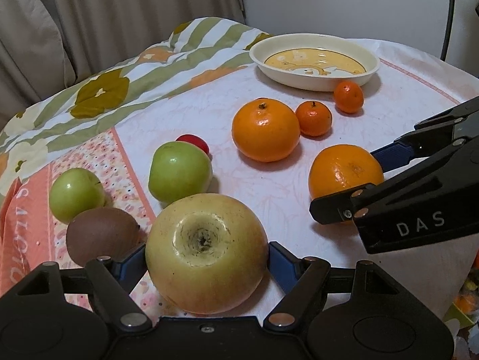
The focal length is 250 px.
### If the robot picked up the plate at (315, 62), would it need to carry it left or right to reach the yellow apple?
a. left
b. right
a

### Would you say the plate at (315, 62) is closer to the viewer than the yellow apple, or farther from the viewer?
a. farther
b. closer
a

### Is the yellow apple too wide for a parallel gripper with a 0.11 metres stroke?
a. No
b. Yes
a

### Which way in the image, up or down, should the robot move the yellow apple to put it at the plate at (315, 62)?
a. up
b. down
a

